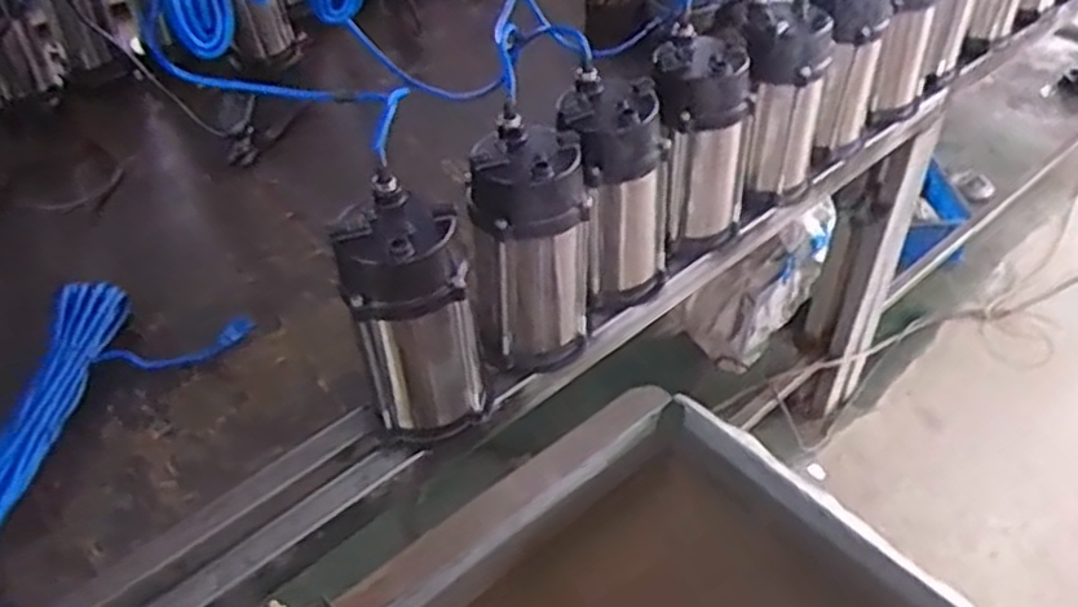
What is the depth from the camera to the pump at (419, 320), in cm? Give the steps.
Opposite edges: (380, 168), (434, 438)
True span across the line of sight ~ 27.9 cm
Apparent span = sqrt((434 - 380)**2 + (438 - 168)**2) = 275 px
Focal length ~ 890 px
Distance from the camera = focal length * true span / apparent span = 890 * 27.9 / 275 = 90.3 cm
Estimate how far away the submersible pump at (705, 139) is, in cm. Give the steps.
Opposite edges: (691, 25), (691, 255)
True span across the line of sight ~ 29.4 cm
Apparent span = 255 - 25 = 230 px
Distance from the camera = focal length * true span / apparent span = 890 * 29.4 / 230 = 113.8 cm
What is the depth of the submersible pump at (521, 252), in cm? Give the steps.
Opposite edges: (511, 102), (511, 371)
True span across the line of sight ~ 29.8 cm
Apparent span = 371 - 102 = 269 px
Distance from the camera = focal length * true span / apparent span = 890 * 29.8 / 269 = 98.6 cm
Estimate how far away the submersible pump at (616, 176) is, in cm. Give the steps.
Opposite edges: (596, 69), (618, 310)
True span across the line of sight ~ 28.7 cm
Apparent span = sqrt((618 - 596)**2 + (310 - 69)**2) = 242 px
Distance from the camera = focal length * true span / apparent span = 890 * 28.7 / 242 = 105.5 cm
